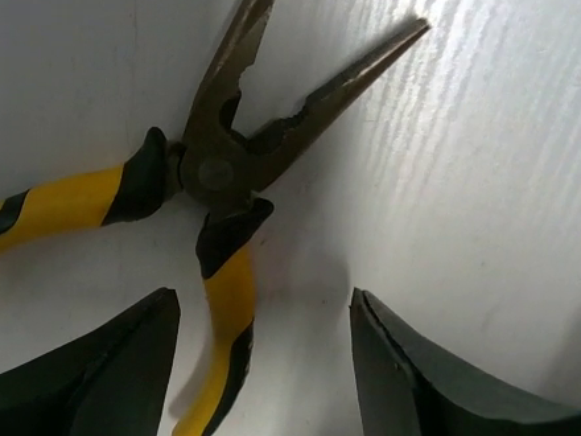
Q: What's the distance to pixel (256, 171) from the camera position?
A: roughly 0.132 m
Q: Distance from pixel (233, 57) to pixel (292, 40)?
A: roughly 0.015 m
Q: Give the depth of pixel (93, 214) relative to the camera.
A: roughly 0.131 m
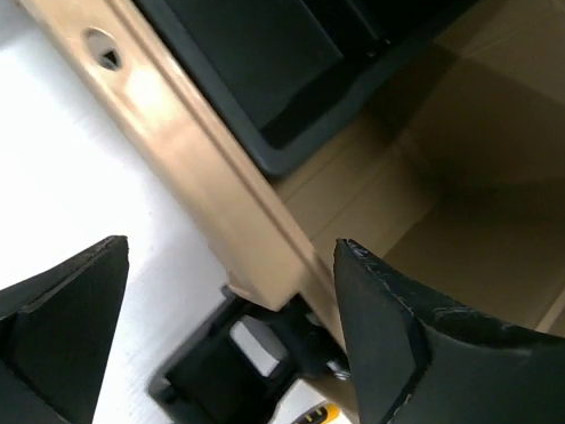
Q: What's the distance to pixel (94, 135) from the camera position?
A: roughly 0.293 m
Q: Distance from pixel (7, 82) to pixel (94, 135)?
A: roughly 0.063 m
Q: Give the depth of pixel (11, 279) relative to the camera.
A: roughly 0.268 m
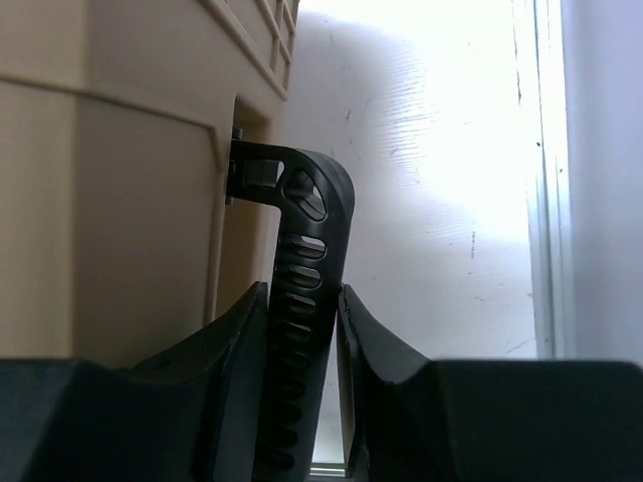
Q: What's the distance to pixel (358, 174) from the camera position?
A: roughly 0.420 m
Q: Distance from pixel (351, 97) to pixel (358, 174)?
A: roughly 0.079 m
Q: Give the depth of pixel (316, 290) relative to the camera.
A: roughly 0.132 m
